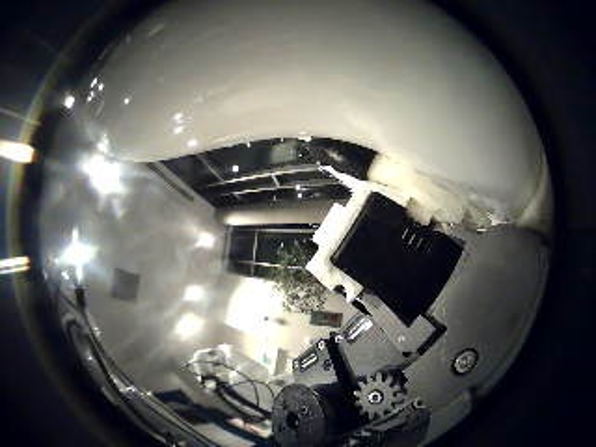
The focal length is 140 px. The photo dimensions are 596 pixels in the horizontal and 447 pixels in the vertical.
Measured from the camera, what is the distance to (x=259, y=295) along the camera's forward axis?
294.2 cm

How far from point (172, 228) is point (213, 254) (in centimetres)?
121.6

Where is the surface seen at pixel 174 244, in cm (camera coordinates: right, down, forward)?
(-241.1, 48.7, 219.4)

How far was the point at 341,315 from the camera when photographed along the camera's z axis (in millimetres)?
2510

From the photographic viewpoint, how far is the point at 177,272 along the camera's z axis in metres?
2.17

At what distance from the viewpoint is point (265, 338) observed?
8.118 ft

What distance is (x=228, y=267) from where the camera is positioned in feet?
11.31

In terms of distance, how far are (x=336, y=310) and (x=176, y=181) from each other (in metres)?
4.30

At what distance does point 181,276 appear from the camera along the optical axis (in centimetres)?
223.3

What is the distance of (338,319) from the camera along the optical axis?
2484 millimetres

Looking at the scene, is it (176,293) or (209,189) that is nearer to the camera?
(176,293)

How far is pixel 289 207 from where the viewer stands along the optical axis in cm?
290.8

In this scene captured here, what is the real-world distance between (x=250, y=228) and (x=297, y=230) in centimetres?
132.2

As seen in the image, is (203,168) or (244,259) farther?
(244,259)

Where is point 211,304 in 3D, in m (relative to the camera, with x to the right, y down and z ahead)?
(-2.150, 2.124, 2.873)

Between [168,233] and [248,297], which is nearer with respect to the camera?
[168,233]

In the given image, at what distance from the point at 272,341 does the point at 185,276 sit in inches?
91.16

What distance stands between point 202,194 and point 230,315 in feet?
9.74

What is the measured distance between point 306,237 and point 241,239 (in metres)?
1.83

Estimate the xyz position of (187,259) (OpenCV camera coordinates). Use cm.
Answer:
(-230.0, 83.2, 243.2)

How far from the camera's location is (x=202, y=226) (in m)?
2.90
